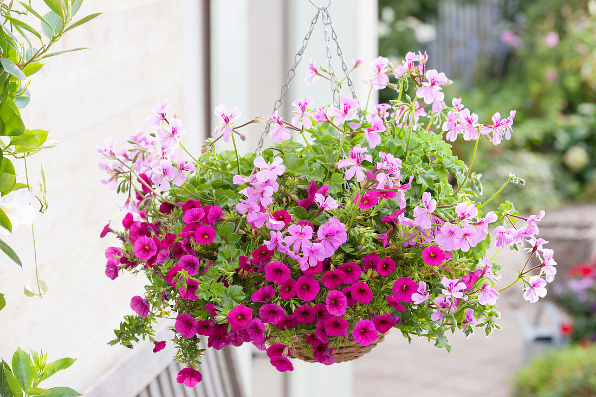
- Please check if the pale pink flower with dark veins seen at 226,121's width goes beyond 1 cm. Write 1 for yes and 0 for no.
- 1
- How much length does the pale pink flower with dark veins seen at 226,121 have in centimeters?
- 4.2 cm
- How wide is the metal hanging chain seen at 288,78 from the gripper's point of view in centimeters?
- 0.7 cm
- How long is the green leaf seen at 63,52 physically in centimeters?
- 5.3 cm
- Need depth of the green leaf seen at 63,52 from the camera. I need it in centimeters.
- 94.3 cm
